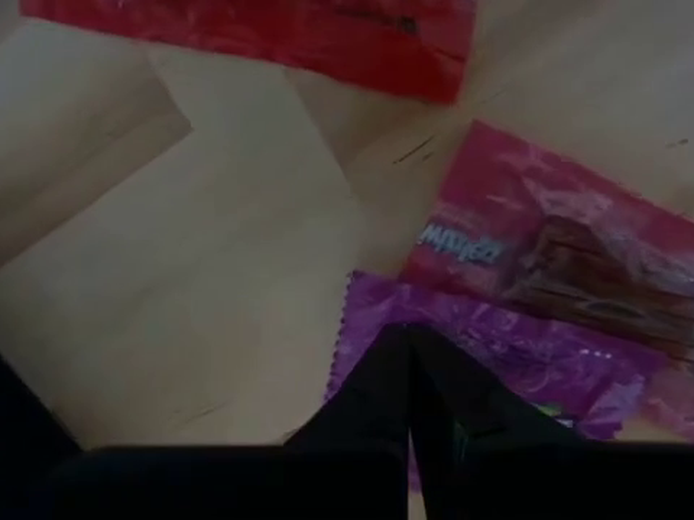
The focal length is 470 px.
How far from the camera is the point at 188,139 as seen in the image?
0.13 m

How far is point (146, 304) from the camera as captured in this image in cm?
14.6

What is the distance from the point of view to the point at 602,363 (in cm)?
12.5

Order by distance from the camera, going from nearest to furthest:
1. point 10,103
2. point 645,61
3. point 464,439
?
point 464,439, point 645,61, point 10,103

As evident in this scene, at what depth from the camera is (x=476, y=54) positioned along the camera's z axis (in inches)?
4.49

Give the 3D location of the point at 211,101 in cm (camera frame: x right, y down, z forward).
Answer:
(-3.6, -4.2, 12.5)

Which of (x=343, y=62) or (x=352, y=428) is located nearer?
(x=352, y=428)

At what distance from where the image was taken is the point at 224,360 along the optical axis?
0.487ft

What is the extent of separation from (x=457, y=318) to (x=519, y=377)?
24 mm

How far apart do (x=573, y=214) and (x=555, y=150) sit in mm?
17

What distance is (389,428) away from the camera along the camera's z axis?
61 mm

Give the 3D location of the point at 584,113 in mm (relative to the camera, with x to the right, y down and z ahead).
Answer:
(59, -37, 115)

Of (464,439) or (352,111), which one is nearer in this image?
(464,439)

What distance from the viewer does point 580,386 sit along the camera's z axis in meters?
0.13

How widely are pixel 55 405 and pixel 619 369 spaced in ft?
0.59

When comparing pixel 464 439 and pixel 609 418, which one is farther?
pixel 609 418

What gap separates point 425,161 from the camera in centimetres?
12.3

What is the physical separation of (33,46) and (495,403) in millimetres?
143

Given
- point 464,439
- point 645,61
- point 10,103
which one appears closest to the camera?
point 464,439

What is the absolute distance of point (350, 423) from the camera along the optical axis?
0.06 meters

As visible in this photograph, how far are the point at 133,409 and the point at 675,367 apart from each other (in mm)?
169

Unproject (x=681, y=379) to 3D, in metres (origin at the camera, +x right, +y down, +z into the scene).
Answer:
(0.096, 0.034, 0.130)

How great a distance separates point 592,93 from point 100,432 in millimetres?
184
